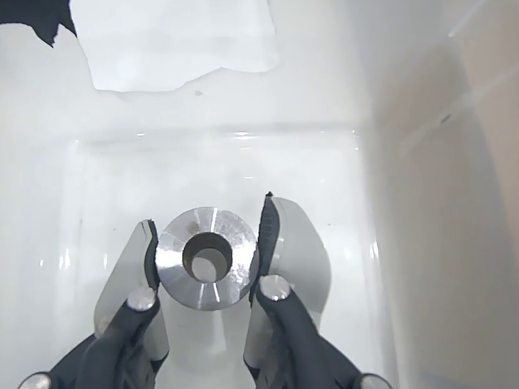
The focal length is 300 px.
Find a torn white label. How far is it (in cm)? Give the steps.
Position in the image: (181, 32)
Edges: (78, 37), (270, 15)
Span in the image = √((270 - 78)² + (37 - 15)²) = 193 px
Physical span ≈ 7.0 cm
Distance from the camera = focal length × physical span / span in the image = 300 × 7.0 / 193 = 10.9 cm
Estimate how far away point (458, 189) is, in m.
0.11
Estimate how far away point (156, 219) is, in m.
0.16
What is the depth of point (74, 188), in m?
0.17
